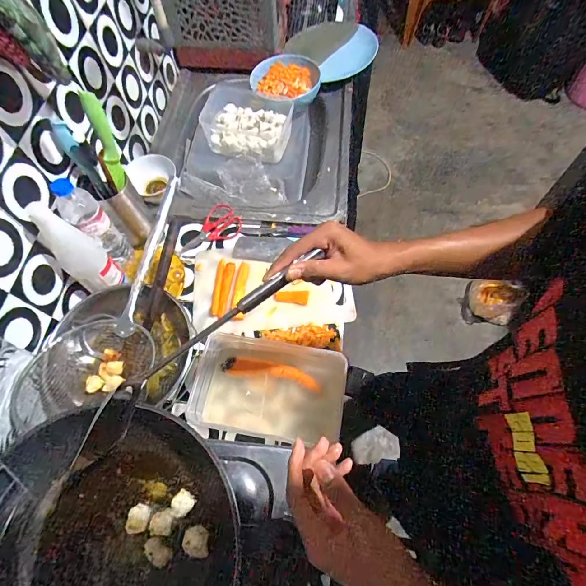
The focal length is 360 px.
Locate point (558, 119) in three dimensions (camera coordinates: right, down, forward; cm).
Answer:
(166.9, -109.3, 223.8)

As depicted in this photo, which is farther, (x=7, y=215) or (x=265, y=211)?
(x=265, y=211)

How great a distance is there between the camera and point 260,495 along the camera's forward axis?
18.49 inches

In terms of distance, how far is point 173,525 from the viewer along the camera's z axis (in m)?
0.424

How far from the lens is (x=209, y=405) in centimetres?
62.8

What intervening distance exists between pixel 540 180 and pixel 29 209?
2.390 m

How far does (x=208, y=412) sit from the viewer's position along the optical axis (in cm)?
62.3

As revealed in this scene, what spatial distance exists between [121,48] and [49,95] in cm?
27.2

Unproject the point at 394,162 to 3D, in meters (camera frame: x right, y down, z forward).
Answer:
(0.617, -0.793, 2.156)

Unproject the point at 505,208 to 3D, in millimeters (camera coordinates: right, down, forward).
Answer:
(1212, -482, 2024)

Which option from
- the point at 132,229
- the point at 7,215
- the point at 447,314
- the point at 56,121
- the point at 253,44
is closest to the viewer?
the point at 7,215

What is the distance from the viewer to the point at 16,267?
0.554 metres

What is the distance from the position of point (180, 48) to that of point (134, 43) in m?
0.208

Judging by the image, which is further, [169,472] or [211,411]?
[211,411]

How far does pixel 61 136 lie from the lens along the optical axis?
59.9 cm

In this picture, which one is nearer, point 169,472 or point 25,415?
point 169,472

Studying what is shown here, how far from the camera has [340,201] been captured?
33.14 inches

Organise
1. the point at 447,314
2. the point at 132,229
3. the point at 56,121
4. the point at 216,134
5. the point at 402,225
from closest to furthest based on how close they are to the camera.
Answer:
1. the point at 56,121
2. the point at 132,229
3. the point at 216,134
4. the point at 447,314
5. the point at 402,225

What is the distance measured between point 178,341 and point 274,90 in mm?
673

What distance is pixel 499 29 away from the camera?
2036mm

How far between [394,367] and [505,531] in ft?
3.561

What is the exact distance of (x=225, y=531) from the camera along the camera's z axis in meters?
0.437

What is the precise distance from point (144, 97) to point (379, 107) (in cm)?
169.4
